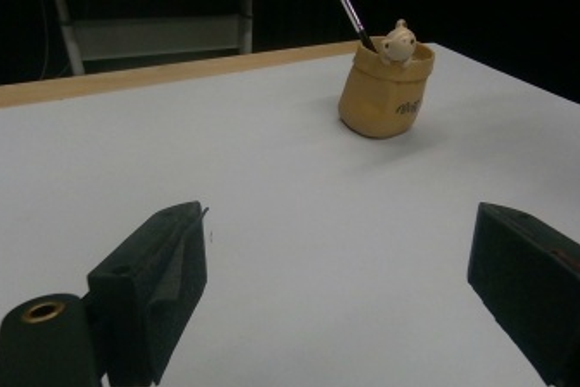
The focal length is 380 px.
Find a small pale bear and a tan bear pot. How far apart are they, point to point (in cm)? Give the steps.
Small pale bear: at (399, 42), depth ≈ 31.2 cm
Tan bear pot: at (382, 97), depth ≈ 35.0 cm
Offset in the image plane ≈ 3.6 cm
Depth offset = 35.0 - 31.2 = 3.8 cm
Straight-line distance = √(offset in the image plane² + depth offset²) = √(3.6² + 3.8²) = 5.2 cm
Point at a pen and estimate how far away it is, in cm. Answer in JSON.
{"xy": [359, 28], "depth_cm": 35.0}
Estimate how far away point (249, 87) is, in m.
0.433
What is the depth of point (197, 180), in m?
0.292
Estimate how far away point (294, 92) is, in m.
0.438
